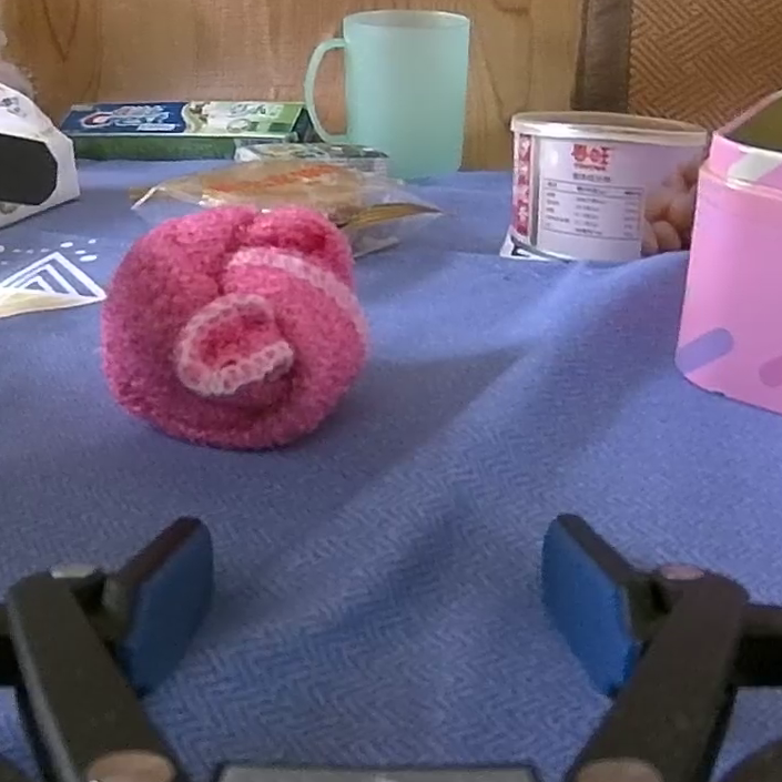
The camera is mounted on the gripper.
For horizontal centring in the photo, must the pink sock travel left or right?
A) left
B) right
B
Is the pink sock less than 52 mm in width?
A) Yes
B) No
B
